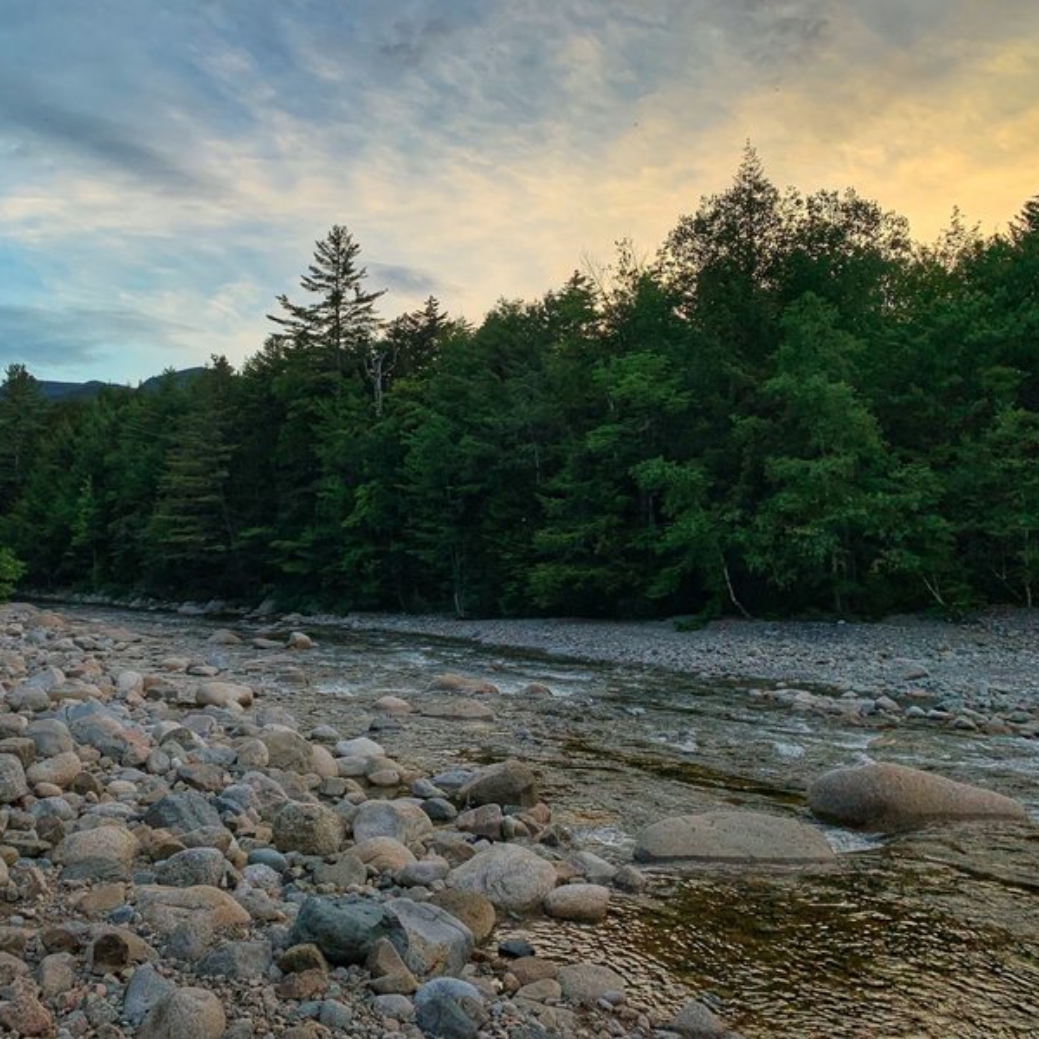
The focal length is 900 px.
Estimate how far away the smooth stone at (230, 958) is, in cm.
442.2
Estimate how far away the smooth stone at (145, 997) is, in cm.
407.8
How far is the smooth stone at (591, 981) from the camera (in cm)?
463.7
